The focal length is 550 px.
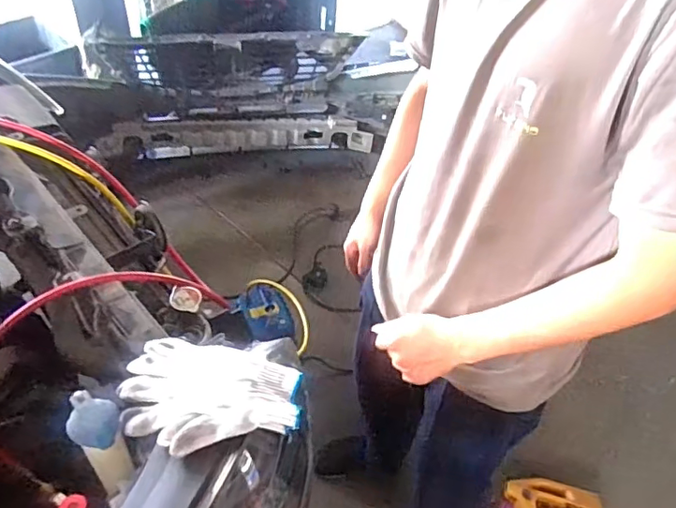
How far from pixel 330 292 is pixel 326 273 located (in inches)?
2.76

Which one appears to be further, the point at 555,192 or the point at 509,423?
the point at 509,423

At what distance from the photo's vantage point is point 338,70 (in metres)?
2.28

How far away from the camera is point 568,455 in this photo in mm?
1587

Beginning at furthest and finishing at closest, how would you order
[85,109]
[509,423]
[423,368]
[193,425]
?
[85,109]
[509,423]
[423,368]
[193,425]

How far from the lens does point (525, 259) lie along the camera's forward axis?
25.65 inches

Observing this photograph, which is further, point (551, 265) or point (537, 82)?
point (551, 265)

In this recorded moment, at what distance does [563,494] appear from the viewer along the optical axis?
145.5cm

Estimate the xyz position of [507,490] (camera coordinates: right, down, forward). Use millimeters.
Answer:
(444, 618, 1444)

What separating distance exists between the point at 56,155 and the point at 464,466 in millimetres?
887

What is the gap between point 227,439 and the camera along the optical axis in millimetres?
581

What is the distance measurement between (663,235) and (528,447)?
124.6cm

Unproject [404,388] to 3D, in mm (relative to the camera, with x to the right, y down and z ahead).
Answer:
(168, 342, 1406)

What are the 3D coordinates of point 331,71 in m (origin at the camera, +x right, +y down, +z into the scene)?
(-0.025, -0.746, 2.256)

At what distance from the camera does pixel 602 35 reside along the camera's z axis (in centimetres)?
48.2

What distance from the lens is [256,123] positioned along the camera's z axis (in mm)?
2262

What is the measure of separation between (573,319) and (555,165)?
16.4cm

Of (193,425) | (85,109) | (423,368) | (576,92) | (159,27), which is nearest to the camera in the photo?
(576,92)

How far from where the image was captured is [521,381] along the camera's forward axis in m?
0.74

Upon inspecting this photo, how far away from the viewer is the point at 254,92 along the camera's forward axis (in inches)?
88.12

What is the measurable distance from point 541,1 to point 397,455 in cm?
113.6

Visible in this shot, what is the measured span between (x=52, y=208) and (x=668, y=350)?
1.89m
